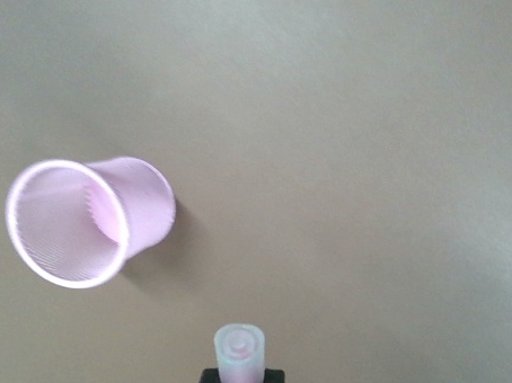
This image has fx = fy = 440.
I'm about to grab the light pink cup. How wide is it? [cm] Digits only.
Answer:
8.6
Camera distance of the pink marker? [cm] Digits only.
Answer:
15.2
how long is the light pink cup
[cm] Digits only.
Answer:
12.7
